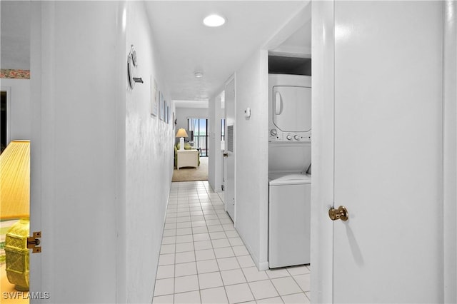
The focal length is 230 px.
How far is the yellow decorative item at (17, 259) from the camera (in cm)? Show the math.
Edges: (20, 219), (20, 291)
Real size ≈ 28.2 cm
Size in pixels = 291 - 219 = 72 px
Distance = focal length · real size / size in pixels = 230 · 28.2 / 72 = 90.1 cm
